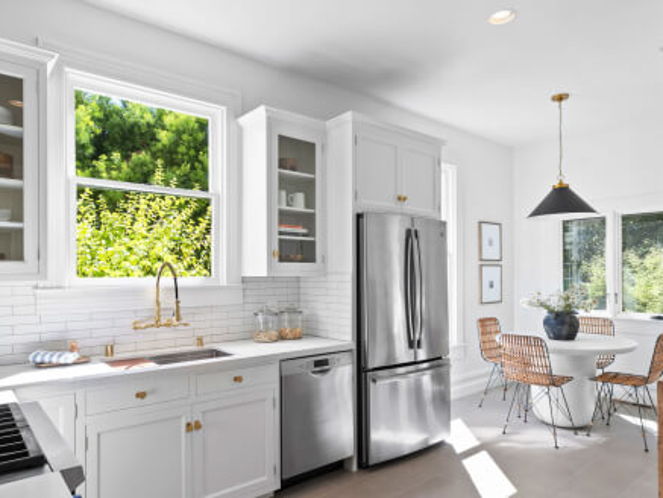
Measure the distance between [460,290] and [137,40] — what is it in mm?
3922

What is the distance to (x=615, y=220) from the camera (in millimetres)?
5359

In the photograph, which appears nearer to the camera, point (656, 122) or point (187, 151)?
point (187, 151)

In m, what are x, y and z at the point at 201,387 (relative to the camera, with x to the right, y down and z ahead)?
(-0.71, 0.76, 2.61)

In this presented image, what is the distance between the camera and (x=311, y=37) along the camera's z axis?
343 centimetres

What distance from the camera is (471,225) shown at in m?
5.60

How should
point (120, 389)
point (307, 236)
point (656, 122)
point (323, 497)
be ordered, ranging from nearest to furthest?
point (120, 389) < point (323, 497) < point (307, 236) < point (656, 122)

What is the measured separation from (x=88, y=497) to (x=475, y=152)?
5064 mm

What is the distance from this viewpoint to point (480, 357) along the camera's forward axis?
5644 millimetres

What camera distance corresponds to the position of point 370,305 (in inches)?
133

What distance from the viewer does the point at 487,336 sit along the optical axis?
5133 millimetres

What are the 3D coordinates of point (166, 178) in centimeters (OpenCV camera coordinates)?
(-112, -47, 332)

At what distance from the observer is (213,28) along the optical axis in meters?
3.28

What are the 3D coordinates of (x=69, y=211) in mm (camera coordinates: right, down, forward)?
(-1517, -208, 2819)

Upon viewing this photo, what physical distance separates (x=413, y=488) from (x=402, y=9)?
119 inches

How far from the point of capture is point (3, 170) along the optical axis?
2323 millimetres

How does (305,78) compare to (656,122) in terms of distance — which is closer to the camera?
(305,78)

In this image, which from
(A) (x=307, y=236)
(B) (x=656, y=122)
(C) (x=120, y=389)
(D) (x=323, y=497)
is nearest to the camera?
(C) (x=120, y=389)

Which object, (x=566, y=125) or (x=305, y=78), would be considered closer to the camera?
(x=305, y=78)

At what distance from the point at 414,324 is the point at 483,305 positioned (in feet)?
7.82

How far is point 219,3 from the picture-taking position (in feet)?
9.84

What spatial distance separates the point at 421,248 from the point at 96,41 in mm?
2521

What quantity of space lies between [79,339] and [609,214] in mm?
5260
